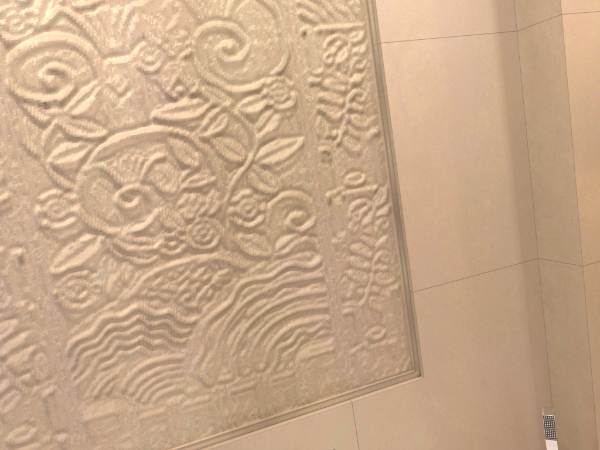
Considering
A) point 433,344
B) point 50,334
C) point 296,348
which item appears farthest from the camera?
point 433,344

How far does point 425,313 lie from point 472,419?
1.18ft

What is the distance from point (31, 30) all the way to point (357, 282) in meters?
0.92

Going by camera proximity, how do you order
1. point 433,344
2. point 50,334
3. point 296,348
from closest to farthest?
point 50,334, point 296,348, point 433,344

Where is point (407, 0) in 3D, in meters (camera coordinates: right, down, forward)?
(0.27, -0.56, 1.30)

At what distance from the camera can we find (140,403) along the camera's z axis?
46.4 inches

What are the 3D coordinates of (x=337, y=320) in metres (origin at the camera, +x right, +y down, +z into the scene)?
(0.10, 0.25, 1.33)

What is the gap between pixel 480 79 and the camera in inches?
54.7

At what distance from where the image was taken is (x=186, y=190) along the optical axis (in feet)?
3.86

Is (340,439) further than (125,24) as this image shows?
Yes

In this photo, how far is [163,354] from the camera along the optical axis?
1.19 meters

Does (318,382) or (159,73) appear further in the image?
(318,382)

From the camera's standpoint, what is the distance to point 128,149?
3.70 feet

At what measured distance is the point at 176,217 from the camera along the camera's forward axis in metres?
1.17

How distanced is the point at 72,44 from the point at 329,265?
29.9 inches

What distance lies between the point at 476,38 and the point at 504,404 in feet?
3.37

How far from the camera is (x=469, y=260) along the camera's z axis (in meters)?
1.42

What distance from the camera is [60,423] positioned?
3.68ft

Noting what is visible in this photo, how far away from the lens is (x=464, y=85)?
137 centimetres

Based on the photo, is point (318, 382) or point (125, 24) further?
point (318, 382)

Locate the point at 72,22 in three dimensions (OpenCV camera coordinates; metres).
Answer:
(-0.47, -0.42, 1.07)

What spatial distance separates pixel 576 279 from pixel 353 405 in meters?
0.68

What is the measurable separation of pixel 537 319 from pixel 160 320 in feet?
3.51
